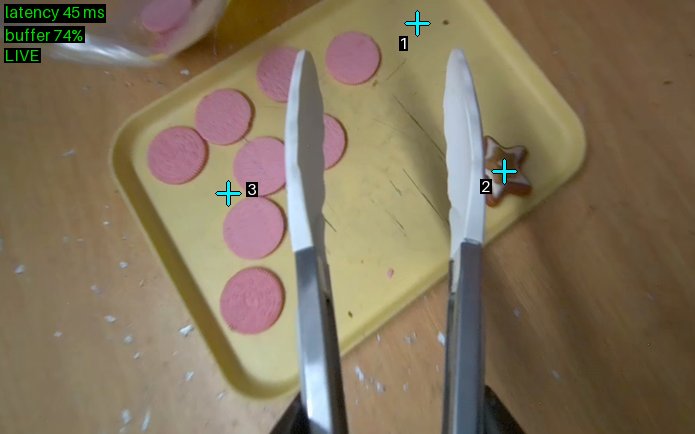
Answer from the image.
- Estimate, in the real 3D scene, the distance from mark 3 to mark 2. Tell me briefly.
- Measured in 3D, the distance from mark 3 to mark 2 is 203 millimeters.
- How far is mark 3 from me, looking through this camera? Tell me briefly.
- The estimated depth of mark 3 from the camera is 246 millimeters.
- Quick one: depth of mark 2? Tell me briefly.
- The depth of mark 2 is 213 millimeters.
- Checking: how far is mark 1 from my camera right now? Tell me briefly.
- The z-distance from the camera to mark 1 is 259 millimeters.
